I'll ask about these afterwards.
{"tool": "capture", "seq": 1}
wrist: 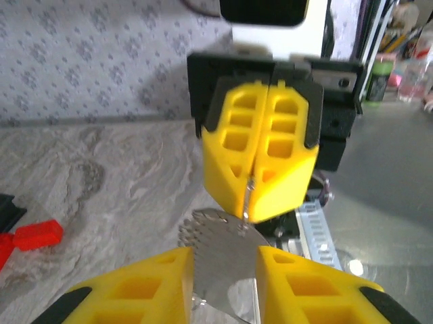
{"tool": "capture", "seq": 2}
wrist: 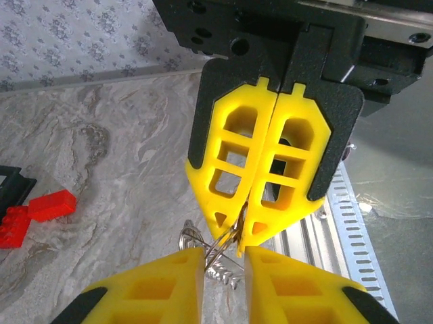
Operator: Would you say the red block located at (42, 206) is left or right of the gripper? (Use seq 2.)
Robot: The side of the gripper that the red block located at (42, 206) is on is the left.
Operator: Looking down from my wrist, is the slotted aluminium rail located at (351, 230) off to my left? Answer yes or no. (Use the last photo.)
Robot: no
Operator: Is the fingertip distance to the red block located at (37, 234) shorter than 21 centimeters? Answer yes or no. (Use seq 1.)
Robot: no
